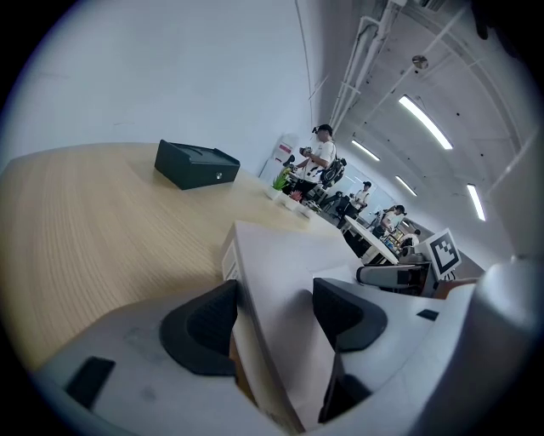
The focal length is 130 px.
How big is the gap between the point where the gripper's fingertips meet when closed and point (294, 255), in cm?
2.2

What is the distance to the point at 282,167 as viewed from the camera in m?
1.906

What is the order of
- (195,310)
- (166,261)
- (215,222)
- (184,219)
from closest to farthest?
(195,310)
(166,261)
(184,219)
(215,222)

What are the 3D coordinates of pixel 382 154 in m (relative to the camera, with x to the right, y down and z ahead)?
(4.093, -2.344, 3.659)

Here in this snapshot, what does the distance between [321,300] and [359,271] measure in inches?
4.77

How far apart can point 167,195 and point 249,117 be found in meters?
1.066

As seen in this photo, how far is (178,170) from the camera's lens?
0.251 metres

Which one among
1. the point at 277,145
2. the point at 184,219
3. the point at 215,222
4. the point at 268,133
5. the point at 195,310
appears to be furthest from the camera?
the point at 277,145

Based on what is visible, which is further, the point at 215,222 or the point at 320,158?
the point at 320,158

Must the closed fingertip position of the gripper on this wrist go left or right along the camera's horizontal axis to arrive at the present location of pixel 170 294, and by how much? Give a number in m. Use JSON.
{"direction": "left", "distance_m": 0.118}

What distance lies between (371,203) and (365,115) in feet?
10.530

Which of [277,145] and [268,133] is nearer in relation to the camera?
[268,133]

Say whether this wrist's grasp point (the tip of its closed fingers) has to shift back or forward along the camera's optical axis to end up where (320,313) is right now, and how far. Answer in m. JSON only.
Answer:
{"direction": "back", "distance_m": 0.036}

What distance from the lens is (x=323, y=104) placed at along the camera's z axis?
234.6 centimetres

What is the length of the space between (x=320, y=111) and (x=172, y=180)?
12.116 feet

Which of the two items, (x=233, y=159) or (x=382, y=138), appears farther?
(x=382, y=138)

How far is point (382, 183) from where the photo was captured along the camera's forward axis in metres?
4.072

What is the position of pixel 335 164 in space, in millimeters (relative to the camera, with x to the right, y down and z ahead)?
(823, -698, 1547)

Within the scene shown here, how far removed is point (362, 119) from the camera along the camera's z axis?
10.228 ft

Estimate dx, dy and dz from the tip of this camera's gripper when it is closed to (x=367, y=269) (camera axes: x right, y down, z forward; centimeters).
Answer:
(12.5, 2.1, 4.0)

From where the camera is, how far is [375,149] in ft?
12.083

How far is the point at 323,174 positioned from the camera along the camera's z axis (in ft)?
5.320

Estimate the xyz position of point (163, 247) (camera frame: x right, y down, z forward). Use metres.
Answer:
(-0.148, 0.041, 0.140)

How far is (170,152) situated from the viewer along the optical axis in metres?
0.241

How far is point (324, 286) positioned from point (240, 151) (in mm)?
1320

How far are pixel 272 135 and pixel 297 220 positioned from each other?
1490 mm

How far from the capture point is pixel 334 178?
1.589 m
